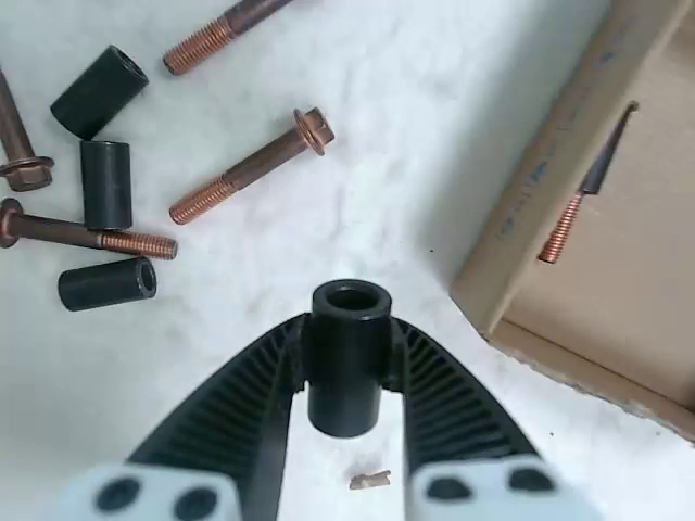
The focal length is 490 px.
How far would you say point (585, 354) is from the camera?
221mm

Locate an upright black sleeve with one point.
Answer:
[350, 306]

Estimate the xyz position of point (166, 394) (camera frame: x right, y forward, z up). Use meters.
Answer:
(-0.085, 0.219, -0.059)

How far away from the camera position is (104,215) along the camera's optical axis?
0.640ft

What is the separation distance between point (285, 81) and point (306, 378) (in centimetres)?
12.4

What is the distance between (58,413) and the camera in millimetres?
219

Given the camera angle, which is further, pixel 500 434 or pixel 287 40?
pixel 287 40

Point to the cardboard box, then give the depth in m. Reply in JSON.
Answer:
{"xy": [543, 185], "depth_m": 0.177}

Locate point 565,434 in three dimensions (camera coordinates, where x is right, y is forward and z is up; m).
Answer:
(0.097, 0.229, -0.081)

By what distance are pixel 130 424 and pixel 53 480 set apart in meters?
0.047

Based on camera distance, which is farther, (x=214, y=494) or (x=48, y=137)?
(x=48, y=137)

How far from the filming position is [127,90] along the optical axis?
0.620 ft

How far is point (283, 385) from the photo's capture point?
11.2 centimetres

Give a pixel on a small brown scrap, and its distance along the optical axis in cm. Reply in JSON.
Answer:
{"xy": [369, 478], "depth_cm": 23.0}

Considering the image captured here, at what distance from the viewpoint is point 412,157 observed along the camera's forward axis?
204 millimetres

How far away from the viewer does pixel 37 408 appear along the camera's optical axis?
21.9 cm

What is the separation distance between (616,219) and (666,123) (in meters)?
0.043

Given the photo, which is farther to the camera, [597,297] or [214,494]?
[597,297]

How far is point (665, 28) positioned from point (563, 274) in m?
0.100

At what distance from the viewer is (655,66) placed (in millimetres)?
197

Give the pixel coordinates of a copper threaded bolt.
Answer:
(564, 232)
